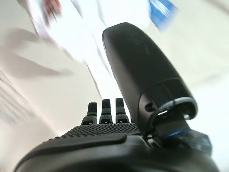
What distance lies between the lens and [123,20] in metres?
0.357

